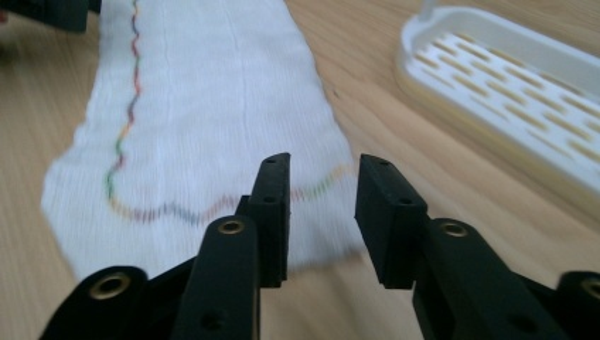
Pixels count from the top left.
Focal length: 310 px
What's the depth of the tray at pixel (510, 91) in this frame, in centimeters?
approx. 16.5 cm
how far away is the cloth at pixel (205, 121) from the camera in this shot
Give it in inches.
approx. 6.7 in
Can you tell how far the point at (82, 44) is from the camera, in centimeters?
approx. 23.2 cm
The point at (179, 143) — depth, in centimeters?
approx. 16.0 cm
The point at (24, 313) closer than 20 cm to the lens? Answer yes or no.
yes
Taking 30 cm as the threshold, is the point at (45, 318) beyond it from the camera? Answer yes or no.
no
